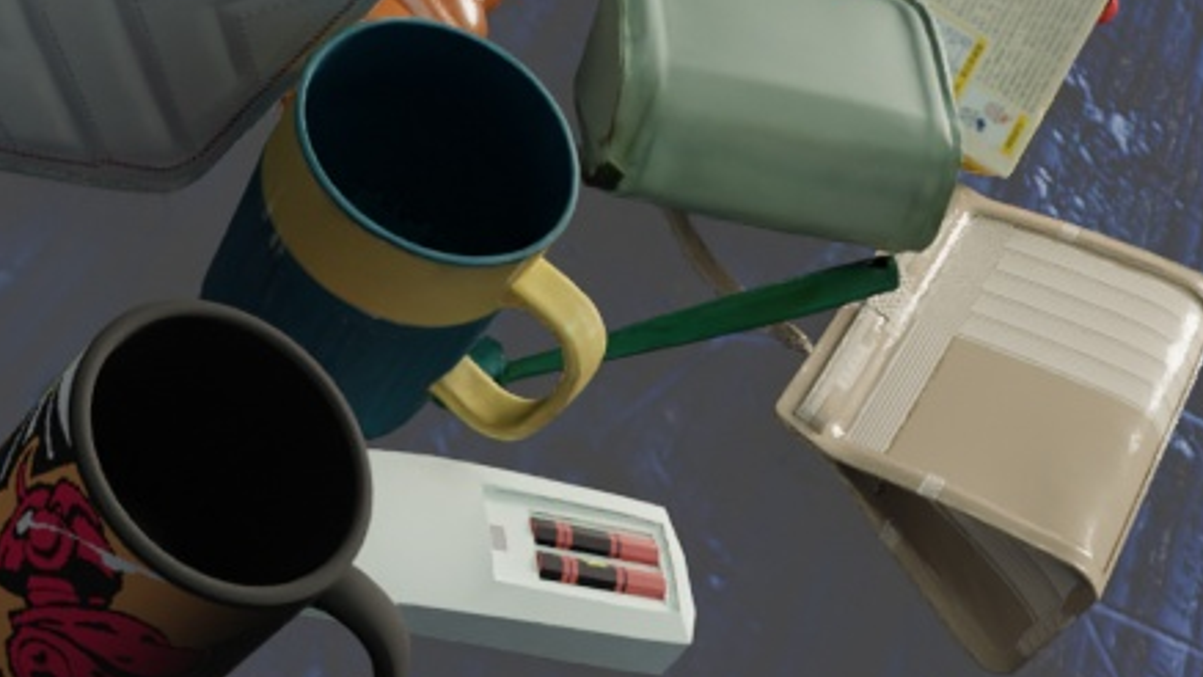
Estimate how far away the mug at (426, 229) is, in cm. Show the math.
Edge pixels: (384, 18), (384, 439)
Real span ~ 12.1 cm
Span in the image = 439 - 18 = 421 px
Focal length ~ 2530 px
Distance = focal length * real span / span in the image = 2530 * 12.1 / 421 = 72.7 cm
